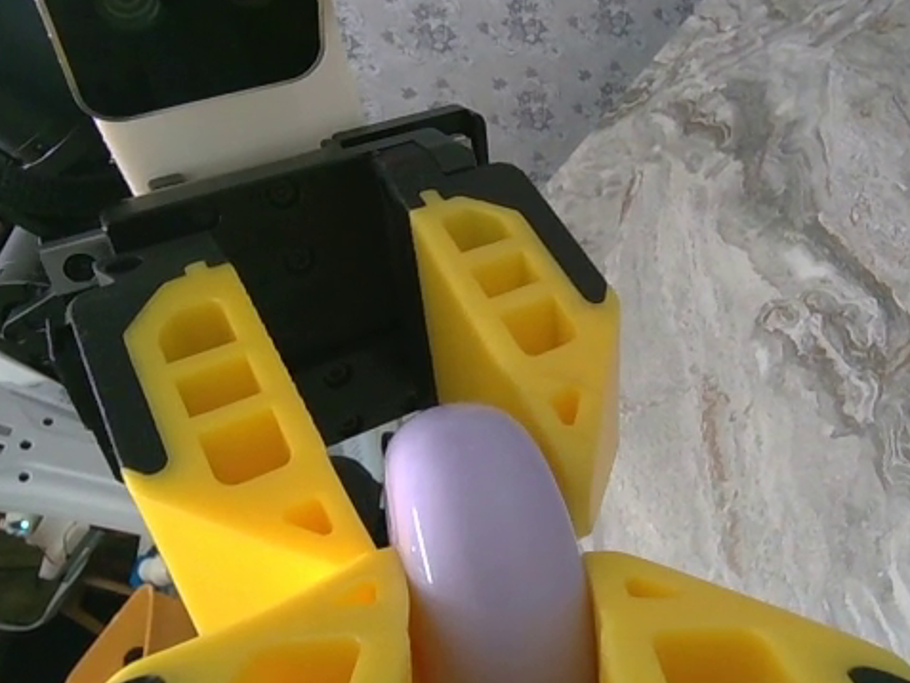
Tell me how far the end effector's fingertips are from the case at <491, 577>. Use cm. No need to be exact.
Measured at the fingertips, my distance to the case at <491, 577> is 2 cm.
